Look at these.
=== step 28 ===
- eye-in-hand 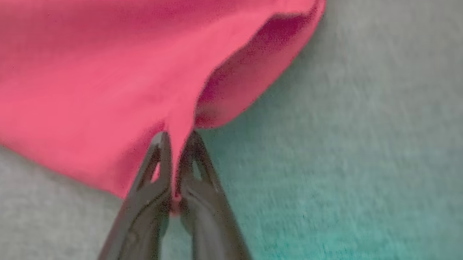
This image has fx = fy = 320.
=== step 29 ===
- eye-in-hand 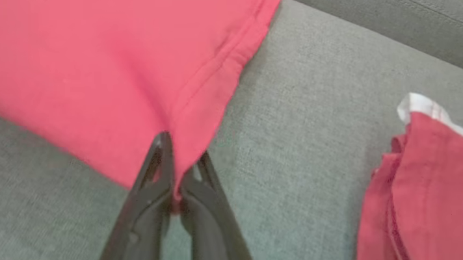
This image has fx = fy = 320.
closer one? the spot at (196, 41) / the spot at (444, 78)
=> the spot at (196, 41)
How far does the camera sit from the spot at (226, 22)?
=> ~200mm
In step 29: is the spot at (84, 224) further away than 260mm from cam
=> nope
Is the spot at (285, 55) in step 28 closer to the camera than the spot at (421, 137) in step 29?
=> yep
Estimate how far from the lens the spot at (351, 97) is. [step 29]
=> ~237mm
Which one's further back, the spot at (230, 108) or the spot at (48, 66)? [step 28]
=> the spot at (48, 66)
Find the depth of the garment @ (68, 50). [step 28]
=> ~138mm
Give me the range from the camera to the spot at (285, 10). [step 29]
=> ~277mm
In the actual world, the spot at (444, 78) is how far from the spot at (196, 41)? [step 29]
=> ~224mm
